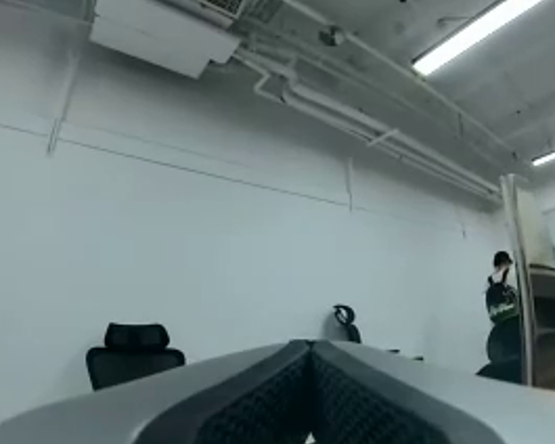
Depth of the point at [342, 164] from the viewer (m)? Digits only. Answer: 14.80
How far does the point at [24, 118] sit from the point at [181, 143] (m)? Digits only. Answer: 5.04
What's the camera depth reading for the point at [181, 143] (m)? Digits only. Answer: 10.65
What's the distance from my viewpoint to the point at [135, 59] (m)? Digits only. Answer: 10.44
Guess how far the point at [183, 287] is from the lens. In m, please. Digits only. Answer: 9.42
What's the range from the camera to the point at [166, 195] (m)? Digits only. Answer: 9.90
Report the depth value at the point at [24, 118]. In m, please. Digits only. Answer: 8.00
